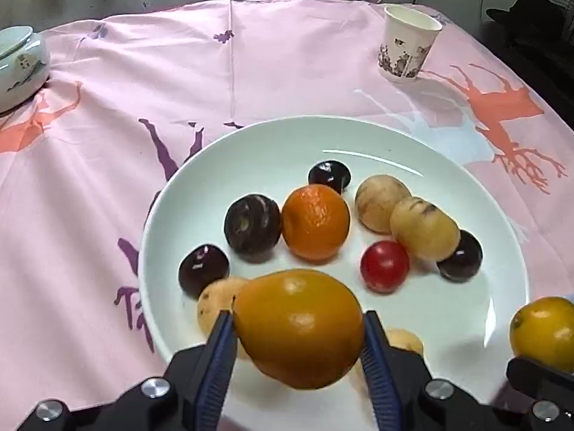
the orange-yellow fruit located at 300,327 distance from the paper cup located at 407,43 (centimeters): 38.3
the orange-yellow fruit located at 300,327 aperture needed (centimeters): 3.8
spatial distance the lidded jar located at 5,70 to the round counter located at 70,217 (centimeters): 26.1
